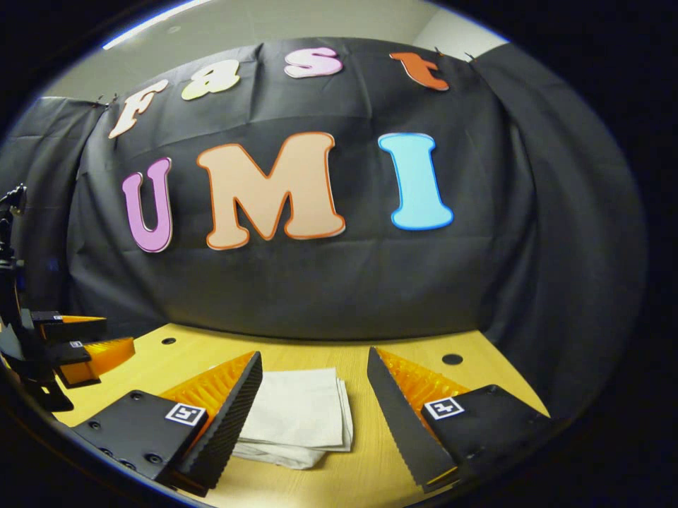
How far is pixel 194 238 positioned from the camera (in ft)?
1.671

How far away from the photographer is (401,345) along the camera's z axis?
570mm

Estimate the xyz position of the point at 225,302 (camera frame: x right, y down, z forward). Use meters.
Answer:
(-0.323, 0.158, 0.579)

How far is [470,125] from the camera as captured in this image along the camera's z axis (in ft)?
1.620

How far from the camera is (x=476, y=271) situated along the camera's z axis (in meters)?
0.551

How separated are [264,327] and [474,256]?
2.071 feet

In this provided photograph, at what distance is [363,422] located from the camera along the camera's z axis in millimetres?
297

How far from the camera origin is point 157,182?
0.442m

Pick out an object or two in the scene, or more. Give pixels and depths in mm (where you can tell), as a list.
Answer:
- trousers (300, 413): 295 mm
- tabletop (487, 381)

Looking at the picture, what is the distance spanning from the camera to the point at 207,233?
511mm

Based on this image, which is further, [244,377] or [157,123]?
[157,123]

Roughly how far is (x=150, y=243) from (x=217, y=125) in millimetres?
418

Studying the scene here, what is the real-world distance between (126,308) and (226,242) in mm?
558

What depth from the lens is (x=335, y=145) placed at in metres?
0.488

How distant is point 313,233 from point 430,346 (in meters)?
0.466

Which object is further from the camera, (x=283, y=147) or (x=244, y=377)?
(x=283, y=147)

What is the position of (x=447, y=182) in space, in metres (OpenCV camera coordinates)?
(0.283, -0.207, 0.510)

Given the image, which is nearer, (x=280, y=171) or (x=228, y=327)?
(x=280, y=171)
